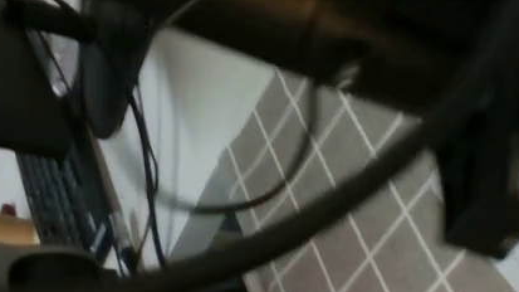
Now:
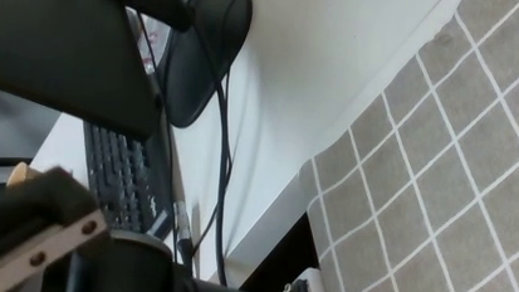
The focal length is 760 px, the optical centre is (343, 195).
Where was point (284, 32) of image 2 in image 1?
hidden
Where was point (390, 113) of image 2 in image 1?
[287, 89]
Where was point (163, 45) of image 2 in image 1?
[74, 62]
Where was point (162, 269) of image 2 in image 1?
[88, 276]
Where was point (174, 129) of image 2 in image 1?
[99, 142]
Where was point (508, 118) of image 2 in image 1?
hidden
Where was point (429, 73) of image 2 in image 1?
hidden
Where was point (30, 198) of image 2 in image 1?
moved
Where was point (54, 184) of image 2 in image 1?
moved
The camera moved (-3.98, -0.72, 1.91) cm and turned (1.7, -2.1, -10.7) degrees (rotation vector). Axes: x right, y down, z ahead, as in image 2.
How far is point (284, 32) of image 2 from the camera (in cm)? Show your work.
Match in image 1: hidden, so can't triangulate
Depth by eye ≈ 71.6 cm
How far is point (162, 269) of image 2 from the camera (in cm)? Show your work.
Match in image 1: (88, 276)
Lens distortion: small
Corrected for the turn = (88, 276) rotated by (-1.7, 2.1, 10.7) degrees = (105, 252)
Parallax in x = 105 - 162 = -57 px
Pixels from centre = 105 - 343 = -238 px
Depth = (focal length × move right - pixels from centre × move ahead) / parallax = (760 × (-3.98) - (-238) × 1.91) / (-57) = (-3024.8 - (-454.58)) / (-57) = -2570.22 / (-57) = 45.1 cm
